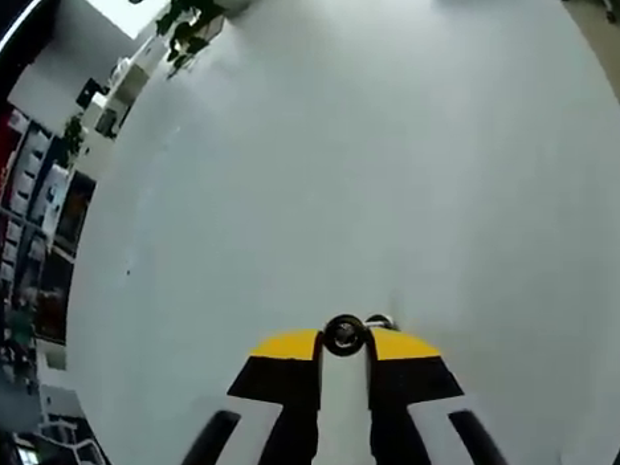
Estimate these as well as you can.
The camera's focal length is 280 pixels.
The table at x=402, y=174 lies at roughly 19.1 cm from the camera.
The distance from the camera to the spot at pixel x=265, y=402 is 6.6 cm.
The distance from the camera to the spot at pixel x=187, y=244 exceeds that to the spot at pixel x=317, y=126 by 5.7 cm.
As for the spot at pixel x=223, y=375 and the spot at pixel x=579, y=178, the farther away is the spot at pixel x=223, y=375.
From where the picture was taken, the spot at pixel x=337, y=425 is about 16.2 cm away.
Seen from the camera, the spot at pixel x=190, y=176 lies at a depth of 35.1 cm.
